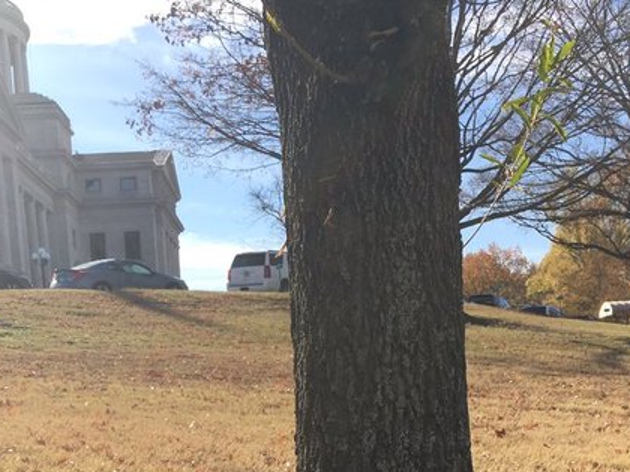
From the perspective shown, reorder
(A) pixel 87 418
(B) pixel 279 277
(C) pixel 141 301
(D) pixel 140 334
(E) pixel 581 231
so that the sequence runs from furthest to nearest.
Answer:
1. (E) pixel 581 231
2. (B) pixel 279 277
3. (C) pixel 141 301
4. (D) pixel 140 334
5. (A) pixel 87 418

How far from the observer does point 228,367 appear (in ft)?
38.4

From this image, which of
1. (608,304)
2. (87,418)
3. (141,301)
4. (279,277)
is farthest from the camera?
(608,304)

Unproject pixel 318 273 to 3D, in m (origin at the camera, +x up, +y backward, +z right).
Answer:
(-0.11, -2.30, 0.01)

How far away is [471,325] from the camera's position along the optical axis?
20762 millimetres

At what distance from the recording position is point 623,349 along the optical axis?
16987mm

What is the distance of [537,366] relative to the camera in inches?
536

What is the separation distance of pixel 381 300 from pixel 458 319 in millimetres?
295

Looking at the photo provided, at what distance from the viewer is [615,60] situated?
1775 centimetres

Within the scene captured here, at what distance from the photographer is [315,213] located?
2317mm

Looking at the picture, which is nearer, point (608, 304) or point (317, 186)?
point (317, 186)

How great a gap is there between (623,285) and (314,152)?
221 ft

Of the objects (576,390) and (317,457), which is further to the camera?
(576,390)

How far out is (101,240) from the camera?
76983 mm

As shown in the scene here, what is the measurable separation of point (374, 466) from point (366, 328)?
0.40 meters

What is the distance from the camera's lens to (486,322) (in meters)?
21.6

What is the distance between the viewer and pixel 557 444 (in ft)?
21.0

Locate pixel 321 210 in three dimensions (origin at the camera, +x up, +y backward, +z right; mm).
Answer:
(76, -2304, 20)

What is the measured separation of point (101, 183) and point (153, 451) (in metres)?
75.1

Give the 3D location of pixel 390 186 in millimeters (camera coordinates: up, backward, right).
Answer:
(145, -2265, 222)

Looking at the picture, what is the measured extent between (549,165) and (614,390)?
8.02m

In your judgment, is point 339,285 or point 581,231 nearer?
point 339,285

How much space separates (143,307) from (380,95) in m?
18.5
